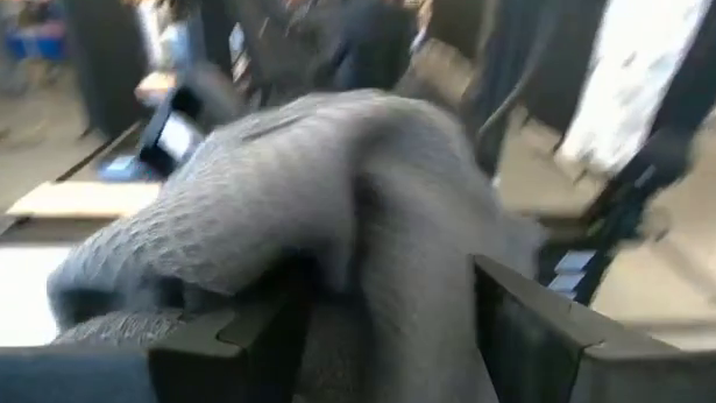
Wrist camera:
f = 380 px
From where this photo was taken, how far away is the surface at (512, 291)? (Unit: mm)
It's about 80 millimetres away.
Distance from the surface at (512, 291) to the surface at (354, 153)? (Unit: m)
Straight line: 0.047 metres.
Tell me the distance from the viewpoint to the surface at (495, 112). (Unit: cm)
Estimated at 46.4 centimetres.
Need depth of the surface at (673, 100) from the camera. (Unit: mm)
Maybe 503 millimetres.
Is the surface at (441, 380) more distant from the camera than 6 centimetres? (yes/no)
Yes.
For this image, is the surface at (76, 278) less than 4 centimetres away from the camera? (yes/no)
No.
